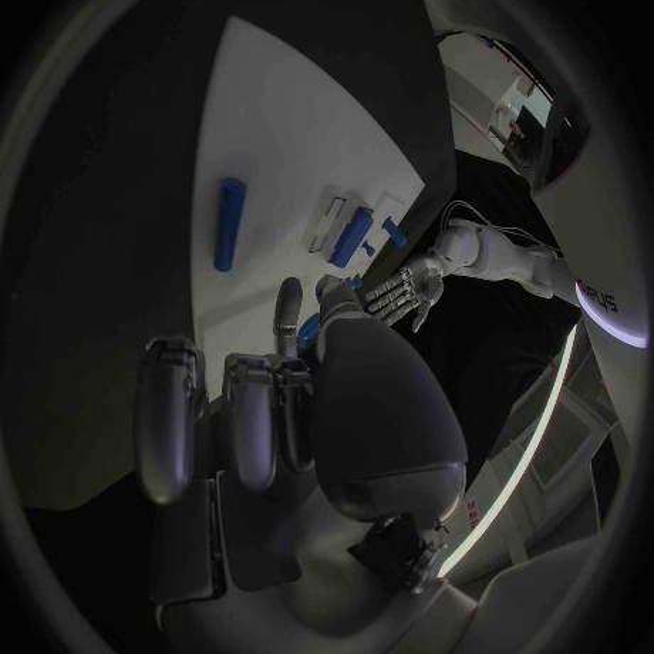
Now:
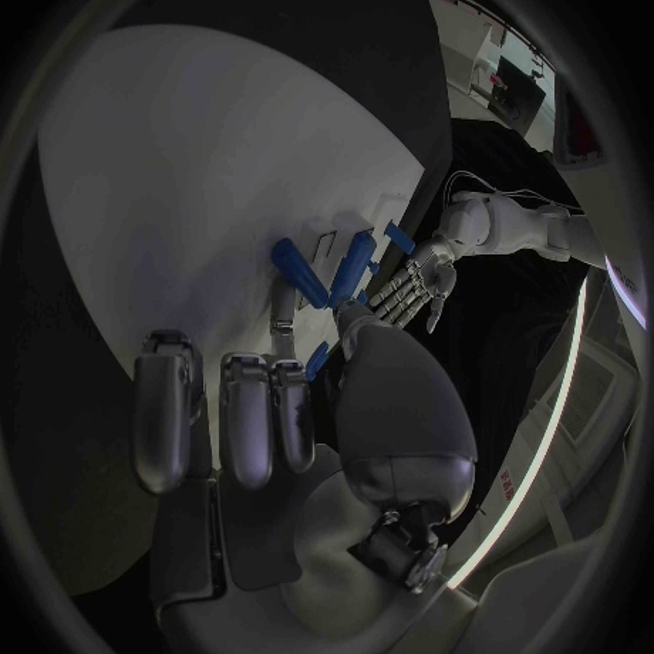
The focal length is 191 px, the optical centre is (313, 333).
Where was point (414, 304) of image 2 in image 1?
[403, 306]
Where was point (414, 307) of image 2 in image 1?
[403, 309]
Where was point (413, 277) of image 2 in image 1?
[405, 283]
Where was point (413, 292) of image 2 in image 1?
[403, 295]
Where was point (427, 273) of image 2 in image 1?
[418, 282]
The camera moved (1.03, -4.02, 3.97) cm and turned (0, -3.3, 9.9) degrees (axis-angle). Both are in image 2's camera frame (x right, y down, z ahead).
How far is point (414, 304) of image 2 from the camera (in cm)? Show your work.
Same point in image 1: (403, 306)
Lens distortion: too large to triangulate
Depth ≈ 35.2 cm
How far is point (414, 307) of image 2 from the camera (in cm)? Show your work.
Same point in image 1: (403, 309)
Lens distortion: too large to triangulate
Depth ≈ 35.1 cm
